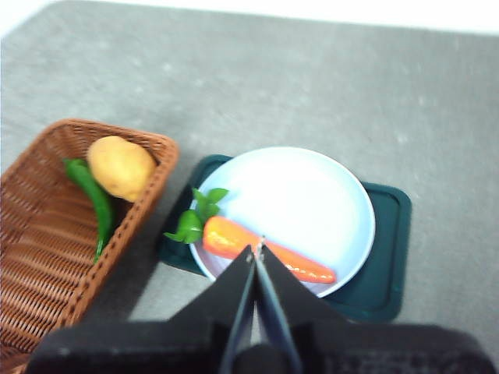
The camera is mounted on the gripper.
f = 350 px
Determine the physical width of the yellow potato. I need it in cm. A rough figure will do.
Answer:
8 cm
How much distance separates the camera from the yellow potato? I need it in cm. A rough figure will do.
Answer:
39 cm
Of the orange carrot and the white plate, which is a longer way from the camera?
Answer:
the white plate
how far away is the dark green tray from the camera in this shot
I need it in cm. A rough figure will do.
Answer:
34 cm
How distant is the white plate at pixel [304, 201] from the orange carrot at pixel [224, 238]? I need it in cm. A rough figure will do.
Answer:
11 cm
